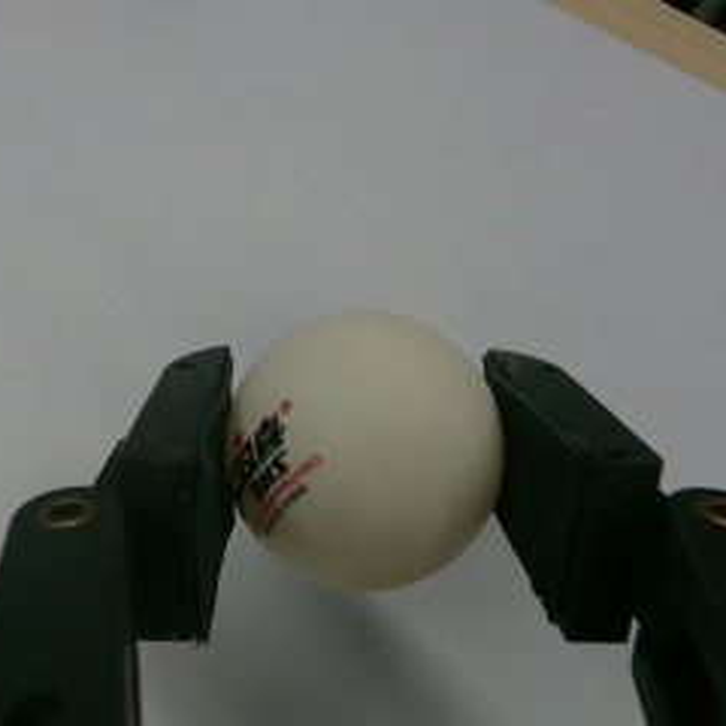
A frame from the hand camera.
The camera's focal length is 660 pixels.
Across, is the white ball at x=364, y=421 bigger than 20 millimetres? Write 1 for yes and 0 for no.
1

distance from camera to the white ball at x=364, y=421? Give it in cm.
Close to 7.6 centimetres.

